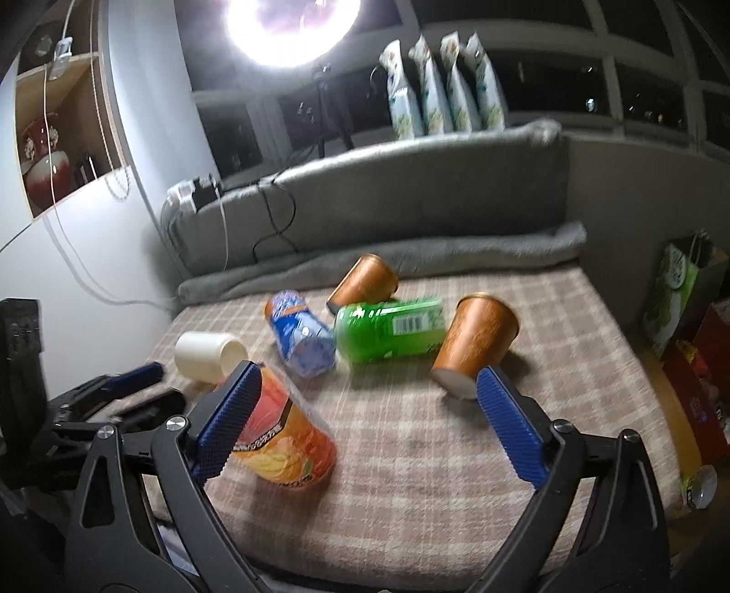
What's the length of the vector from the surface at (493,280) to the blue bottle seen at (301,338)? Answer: 27.2 cm
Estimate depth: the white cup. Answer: 30.2 cm
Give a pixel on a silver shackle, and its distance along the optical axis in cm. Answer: I don't see the silver shackle anywhere in the frame.
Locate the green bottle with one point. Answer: (393,329)
